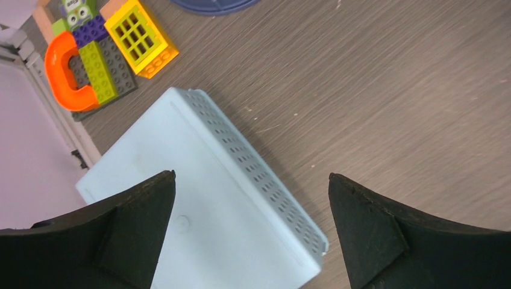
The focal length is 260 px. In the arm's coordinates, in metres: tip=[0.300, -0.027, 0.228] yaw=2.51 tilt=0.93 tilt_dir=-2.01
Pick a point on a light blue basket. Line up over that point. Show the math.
Light blue basket: pixel (245, 240)
Going straight down, the gripper lands at: (291, 163)
Offset right in the image ≈ -0.040 m
Offset up in the image ≈ -0.080 m
Image right, in the arm's axes = (cos(yaw), sin(yaw)) = (cos(2.51), sin(2.51)) = (-0.807, 0.590)
Image up, in the arm's axes = (-sin(yaw), cos(yaw)) = (-0.590, -0.807)
Move = offset right · image right + offset up · image up = -0.040 · (-0.807, 0.590) + (-0.080) · (-0.590, -0.807) = (0.079, 0.041) m
Goal = tip + move = (0.300, -0.027) + (0.079, 0.041) = (0.379, 0.014) m
Distance to move = √(0.079² + 0.041²) = 0.089 m
Lined up to begin with (within 0.02 m)? 0.089 ≥ 0.02, so no
